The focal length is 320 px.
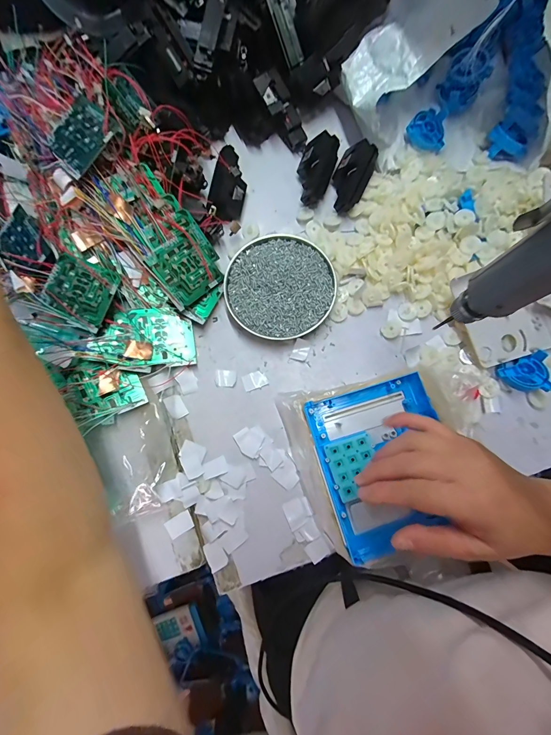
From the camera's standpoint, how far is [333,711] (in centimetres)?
19.6

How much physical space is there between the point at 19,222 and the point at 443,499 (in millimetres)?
510

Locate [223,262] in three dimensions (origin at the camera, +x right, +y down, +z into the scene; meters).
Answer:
(-0.070, -0.141, 0.438)

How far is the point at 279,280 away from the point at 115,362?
21.6 centimetres

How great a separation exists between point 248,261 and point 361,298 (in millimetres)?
150

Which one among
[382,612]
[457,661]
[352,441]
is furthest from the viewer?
[352,441]

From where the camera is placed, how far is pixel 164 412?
1.275ft

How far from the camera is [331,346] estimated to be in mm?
409

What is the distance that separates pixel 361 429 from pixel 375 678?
0.20m

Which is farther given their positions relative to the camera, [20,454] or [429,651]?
[429,651]

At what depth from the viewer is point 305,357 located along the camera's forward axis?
404mm

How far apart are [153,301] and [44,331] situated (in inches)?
4.71

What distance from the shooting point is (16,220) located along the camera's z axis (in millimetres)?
377

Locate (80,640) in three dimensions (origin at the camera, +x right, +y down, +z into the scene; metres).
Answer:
(-0.112, 0.157, 0.187)

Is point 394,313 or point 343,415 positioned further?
point 394,313

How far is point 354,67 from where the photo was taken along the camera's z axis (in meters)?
0.42

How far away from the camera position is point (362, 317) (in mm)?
414

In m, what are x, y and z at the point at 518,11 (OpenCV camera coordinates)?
(0.321, -0.471, 0.429)

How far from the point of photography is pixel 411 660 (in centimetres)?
22.2

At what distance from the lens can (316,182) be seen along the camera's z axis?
430 mm

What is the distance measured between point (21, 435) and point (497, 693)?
0.33m

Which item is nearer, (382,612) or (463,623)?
(463,623)

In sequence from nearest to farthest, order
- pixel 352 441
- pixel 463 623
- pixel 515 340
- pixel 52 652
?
pixel 52 652 → pixel 463 623 → pixel 352 441 → pixel 515 340
